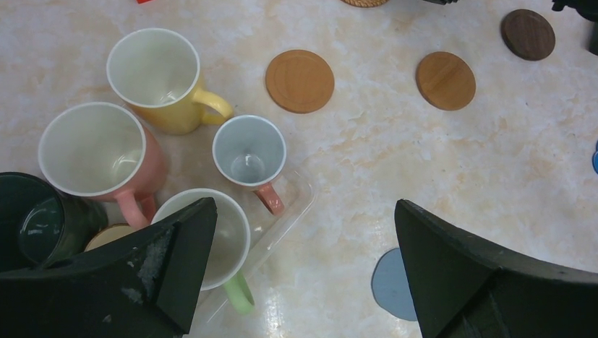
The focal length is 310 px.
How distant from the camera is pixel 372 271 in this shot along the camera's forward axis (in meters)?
0.37

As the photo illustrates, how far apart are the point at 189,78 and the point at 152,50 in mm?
49

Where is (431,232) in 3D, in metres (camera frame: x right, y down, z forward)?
(0.045, 0.022, 0.105)

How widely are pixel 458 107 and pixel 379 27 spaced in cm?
16.1

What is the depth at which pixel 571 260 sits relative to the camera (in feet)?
1.33

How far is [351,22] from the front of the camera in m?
0.45

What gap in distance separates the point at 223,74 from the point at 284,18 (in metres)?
0.12

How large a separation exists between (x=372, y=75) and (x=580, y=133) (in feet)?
1.08

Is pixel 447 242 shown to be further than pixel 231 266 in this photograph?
No

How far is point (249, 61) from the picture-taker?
0.41m

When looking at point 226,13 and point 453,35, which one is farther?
point 453,35

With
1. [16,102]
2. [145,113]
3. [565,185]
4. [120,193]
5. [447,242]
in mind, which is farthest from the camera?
[565,185]

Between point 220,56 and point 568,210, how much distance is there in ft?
1.70

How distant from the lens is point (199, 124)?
0.37m

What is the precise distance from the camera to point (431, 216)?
0.380ft

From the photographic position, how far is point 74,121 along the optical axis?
266 millimetres

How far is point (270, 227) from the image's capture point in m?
0.36

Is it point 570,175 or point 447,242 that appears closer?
point 447,242

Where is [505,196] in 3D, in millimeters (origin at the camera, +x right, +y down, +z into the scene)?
(279, 38, 415)

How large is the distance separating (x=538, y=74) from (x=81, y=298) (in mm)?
605

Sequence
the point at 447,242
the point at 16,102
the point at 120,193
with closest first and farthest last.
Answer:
1. the point at 447,242
2. the point at 120,193
3. the point at 16,102

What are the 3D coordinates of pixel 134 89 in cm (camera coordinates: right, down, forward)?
(-16.6, -8.0, 31.5)

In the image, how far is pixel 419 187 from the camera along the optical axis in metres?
0.40
